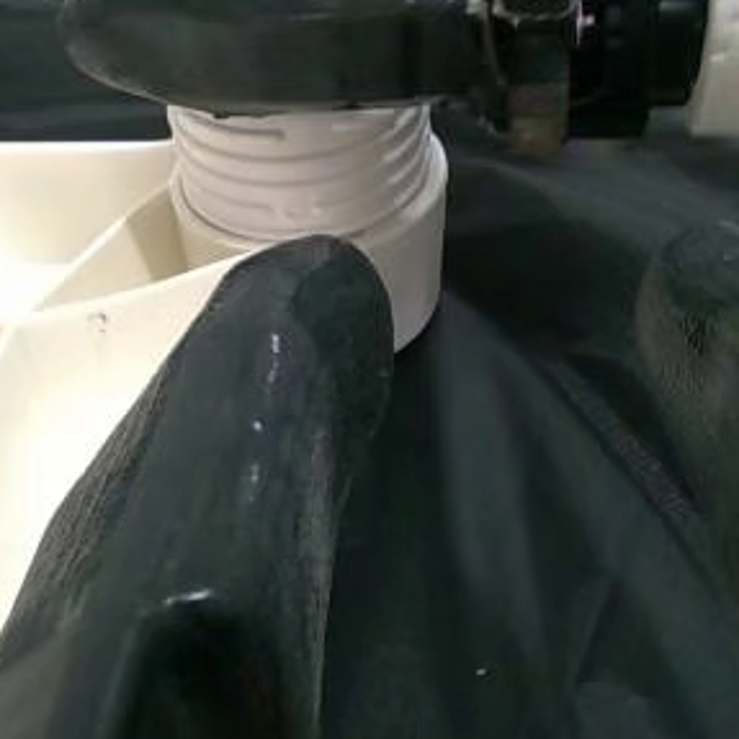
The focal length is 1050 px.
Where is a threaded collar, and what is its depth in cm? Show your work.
Location: (299, 166)
Edges: (176, 176), (429, 174)
Apparent size = sqrt((429 - 176)^2 + (176 - 174)^2) = 253 px
Physical size ≈ 4.3 cm
Distance = focal length * physical size / apparent size = 1050 * 4.3 / 253 = 17.8 cm
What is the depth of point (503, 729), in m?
0.147
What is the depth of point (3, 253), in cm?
19.7
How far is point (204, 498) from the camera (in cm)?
6.1
